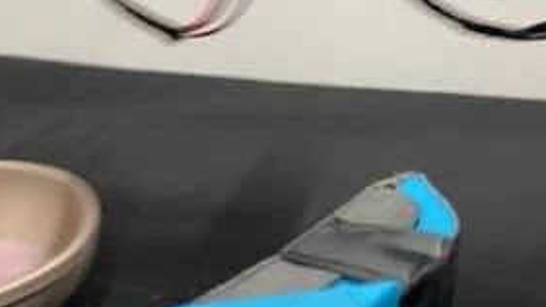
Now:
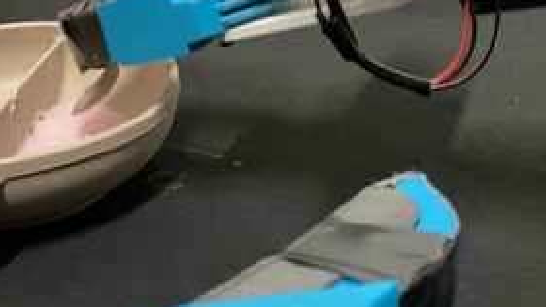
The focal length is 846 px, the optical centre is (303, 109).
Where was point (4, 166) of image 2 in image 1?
out of view
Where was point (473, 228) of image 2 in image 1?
out of view
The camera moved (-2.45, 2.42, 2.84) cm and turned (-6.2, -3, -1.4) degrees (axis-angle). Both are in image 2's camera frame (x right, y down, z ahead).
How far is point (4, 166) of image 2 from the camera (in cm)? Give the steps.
Same point in image 1: out of view, so can't triangulate
Depth by eye ≈ 36.1 cm
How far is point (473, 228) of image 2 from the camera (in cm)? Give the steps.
Same point in image 1: out of view, so can't triangulate
Depth by eye ≈ 39.8 cm
